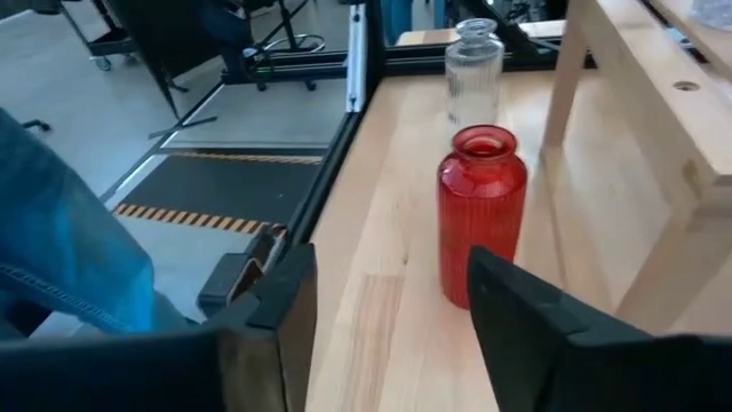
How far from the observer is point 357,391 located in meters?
0.245

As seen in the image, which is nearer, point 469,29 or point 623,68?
point 623,68

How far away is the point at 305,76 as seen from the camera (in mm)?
624

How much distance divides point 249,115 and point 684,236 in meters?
2.481

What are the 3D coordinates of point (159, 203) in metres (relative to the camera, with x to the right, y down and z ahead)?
(-1.026, -0.003, 1.847)

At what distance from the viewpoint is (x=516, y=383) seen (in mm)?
76

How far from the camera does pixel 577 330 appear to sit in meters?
0.061

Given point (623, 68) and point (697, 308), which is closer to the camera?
point (623, 68)

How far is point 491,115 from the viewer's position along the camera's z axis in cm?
37.3

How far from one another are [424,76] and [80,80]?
4053mm

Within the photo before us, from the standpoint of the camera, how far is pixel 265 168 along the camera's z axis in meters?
1.914

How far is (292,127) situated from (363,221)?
1.923 m

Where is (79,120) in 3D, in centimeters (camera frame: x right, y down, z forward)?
(-215.3, -62.7, 277.2)

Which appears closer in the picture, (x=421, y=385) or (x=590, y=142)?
(x=421, y=385)

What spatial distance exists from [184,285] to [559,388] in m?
1.578

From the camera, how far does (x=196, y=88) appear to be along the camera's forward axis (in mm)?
2841

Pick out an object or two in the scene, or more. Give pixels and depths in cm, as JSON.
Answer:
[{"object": "red vase", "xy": [480, 213], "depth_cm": 21.0}]

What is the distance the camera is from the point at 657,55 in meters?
0.171
